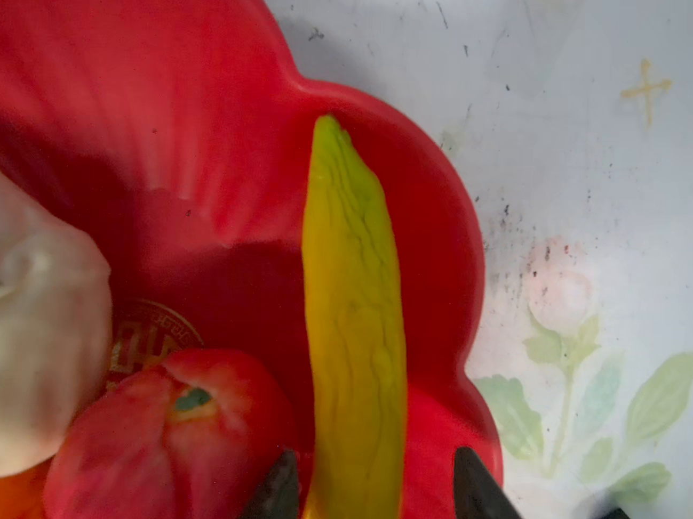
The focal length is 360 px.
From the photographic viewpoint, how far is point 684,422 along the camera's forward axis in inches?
7.02

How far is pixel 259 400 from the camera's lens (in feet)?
0.327

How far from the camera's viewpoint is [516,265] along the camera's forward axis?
156mm

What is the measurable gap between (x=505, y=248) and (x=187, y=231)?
128 millimetres

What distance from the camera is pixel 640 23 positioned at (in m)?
0.147

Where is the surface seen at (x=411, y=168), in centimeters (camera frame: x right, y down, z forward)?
(1.8, -2.3, 9.8)

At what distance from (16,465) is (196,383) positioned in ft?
0.140

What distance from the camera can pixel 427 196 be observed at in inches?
3.94

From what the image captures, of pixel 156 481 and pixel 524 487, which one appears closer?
pixel 156 481

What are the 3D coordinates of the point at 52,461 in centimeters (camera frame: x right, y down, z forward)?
(-7.7, 4.9, 9.9)

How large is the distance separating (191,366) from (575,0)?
19.3cm

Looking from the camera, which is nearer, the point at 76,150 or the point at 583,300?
the point at 76,150

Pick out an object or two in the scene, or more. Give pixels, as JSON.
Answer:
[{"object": "banana", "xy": [356, 315]}]

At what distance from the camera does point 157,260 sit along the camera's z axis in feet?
0.424

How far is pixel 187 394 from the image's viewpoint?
94 mm

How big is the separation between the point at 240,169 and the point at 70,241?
0.049 m

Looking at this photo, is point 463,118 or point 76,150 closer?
point 76,150

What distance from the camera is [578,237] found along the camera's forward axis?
158 millimetres
